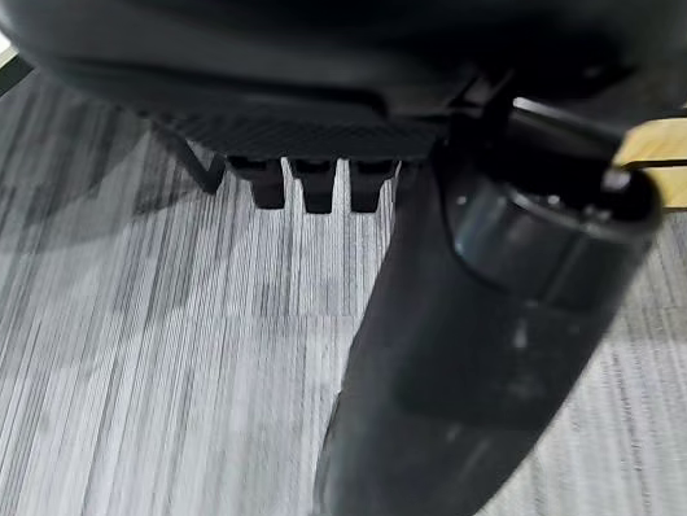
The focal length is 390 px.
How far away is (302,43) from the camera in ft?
0.160

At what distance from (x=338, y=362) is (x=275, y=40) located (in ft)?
1.920

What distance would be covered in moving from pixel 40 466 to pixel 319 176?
71.5cm

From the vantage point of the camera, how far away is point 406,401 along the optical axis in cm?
6.6

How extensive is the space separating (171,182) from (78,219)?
0.184 metres

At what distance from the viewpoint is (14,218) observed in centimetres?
76.7

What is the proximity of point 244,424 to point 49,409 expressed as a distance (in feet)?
1.033

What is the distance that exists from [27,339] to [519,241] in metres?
0.843

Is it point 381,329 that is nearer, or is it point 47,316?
point 381,329

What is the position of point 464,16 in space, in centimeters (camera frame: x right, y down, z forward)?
(1.4, -2.8, 4.5)

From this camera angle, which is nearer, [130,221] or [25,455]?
[25,455]

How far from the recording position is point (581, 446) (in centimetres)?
52.7

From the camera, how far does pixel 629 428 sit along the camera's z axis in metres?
0.530

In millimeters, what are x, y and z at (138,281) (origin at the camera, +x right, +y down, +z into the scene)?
(-356, 41, 691)

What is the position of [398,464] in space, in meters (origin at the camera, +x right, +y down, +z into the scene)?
(0.010, 0.039, 0.074)

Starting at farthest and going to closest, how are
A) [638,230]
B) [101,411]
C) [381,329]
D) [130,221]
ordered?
1. [130,221]
2. [101,411]
3. [381,329]
4. [638,230]

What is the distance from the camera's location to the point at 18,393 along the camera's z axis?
637 millimetres

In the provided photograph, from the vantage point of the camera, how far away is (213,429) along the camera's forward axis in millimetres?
585

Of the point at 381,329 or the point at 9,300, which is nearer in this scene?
the point at 381,329

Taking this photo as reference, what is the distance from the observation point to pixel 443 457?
0.068 meters

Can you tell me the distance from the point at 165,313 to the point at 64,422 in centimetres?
21.3

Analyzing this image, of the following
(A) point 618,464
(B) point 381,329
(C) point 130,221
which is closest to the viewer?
(B) point 381,329

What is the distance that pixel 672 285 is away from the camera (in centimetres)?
59.5
